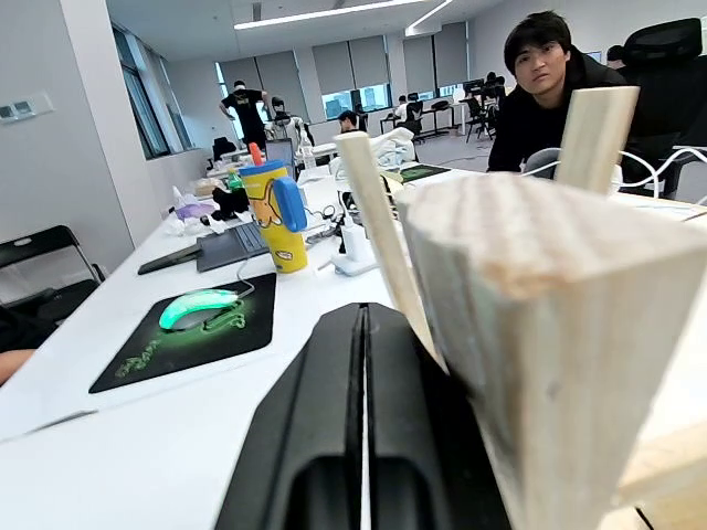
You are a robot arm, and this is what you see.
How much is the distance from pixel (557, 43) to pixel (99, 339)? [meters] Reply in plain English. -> Straight-line distance, pixel (557, 43) to pixel (99, 339): 1.484m.
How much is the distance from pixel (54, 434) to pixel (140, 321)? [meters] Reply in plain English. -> Straight-line distance, pixel (54, 434) to pixel (140, 321): 0.252m.
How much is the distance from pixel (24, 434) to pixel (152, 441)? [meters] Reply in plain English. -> Straight-line distance, pixel (24, 434) to pixel (152, 441): 0.186m.
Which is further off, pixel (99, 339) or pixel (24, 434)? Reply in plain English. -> Between pixel (99, 339) and pixel (24, 434), the greater distance from the camera belongs to pixel (99, 339).
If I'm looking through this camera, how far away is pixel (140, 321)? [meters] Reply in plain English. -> In camera coordinates, pixel (140, 321) has a depth of 0.599m.
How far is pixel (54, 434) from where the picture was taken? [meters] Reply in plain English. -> Seen from the camera, pixel (54, 434) lies at a depth of 0.375m.
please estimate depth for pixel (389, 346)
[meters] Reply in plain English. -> The photo places pixel (389, 346) at a depth of 0.075m.
